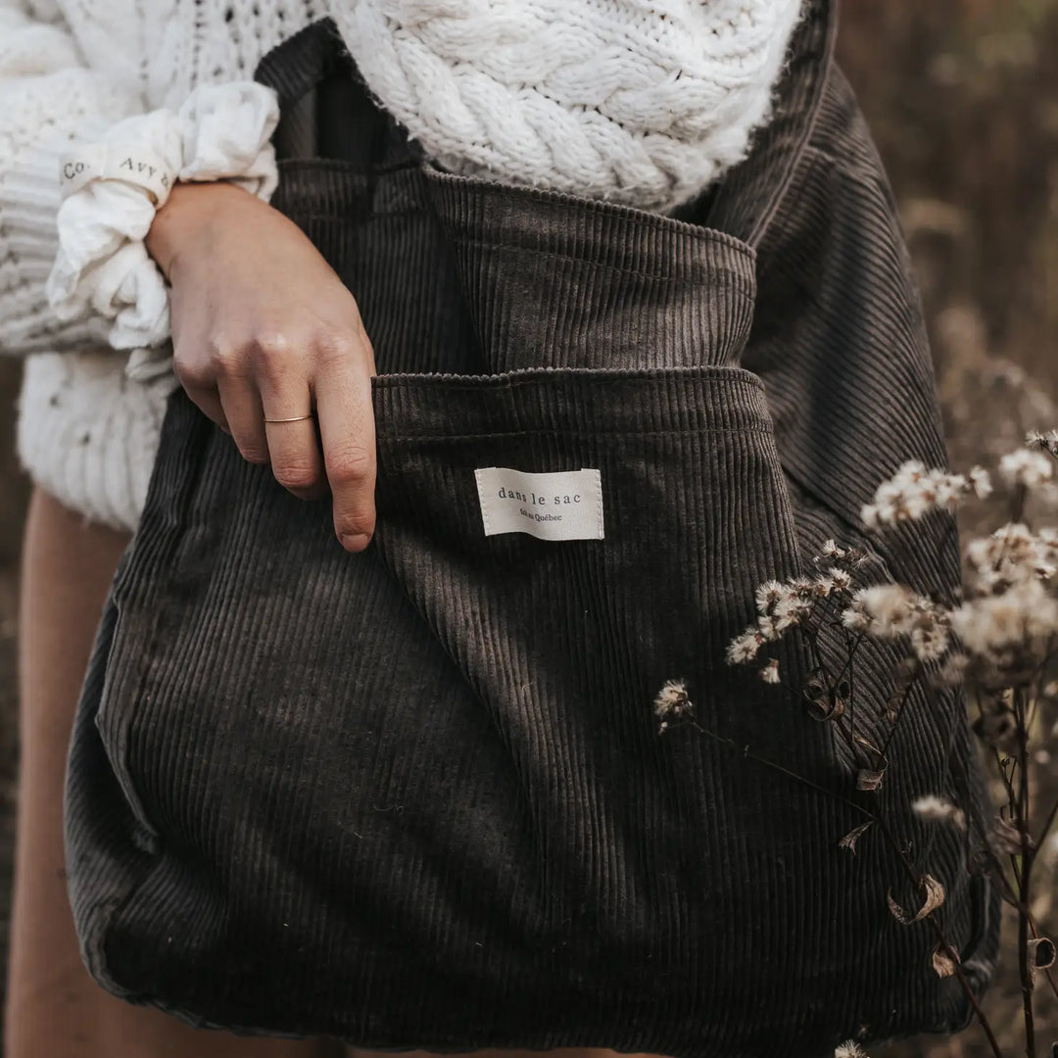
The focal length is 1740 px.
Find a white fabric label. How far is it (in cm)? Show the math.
Pixel: (541, 503)
Opposite edges: (477, 495), (601, 509)
Span in pixels = sqrt((601 - 477)^2 + (509 - 495)^2) = 125 px
Actual span ≈ 4.7 cm
Depth = focal length * actual span / span in pixels = 1740 * 4.7 / 125 = 65.4 cm
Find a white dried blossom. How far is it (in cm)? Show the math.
Pixel: (915, 494)
Opposite edges: (860, 511), (982, 472)
Span in pixels = sqrt((982 - 860)^2 + (511 - 472)^2) = 128 px
Actual span ≈ 4.4 cm
Depth = focal length * actual span / span in pixels = 1740 * 4.4 / 128 = 59.8 cm
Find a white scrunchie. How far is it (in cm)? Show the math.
Pixel: (135, 196)
Opposite edges: (72, 318), (235, 81)
Span in pixels = sqrt((235 - 72)^2 + (318 - 81)^2) = 288 px
Actual span ≈ 11.7 cm
Depth = focal length * actual span / span in pixels = 1740 * 11.7 / 288 = 70.7 cm
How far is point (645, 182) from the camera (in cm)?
69.2
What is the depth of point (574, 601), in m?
0.672
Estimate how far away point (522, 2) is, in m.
0.668
